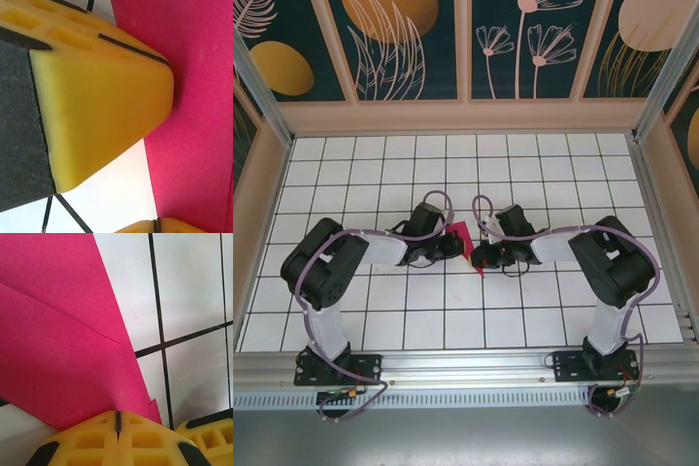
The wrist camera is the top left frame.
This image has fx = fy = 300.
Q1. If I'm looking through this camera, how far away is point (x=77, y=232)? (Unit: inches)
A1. Close to 5.3 in.

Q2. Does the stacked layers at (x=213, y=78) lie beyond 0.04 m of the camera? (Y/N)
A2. Y

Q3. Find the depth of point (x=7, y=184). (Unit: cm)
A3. It's about 7.2 cm away.

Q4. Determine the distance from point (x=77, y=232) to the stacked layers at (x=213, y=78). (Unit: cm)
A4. It's about 9.5 cm.

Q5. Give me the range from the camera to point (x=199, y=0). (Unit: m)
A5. Depth: 0.080 m.

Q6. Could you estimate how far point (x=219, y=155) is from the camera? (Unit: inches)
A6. About 3.1 in.

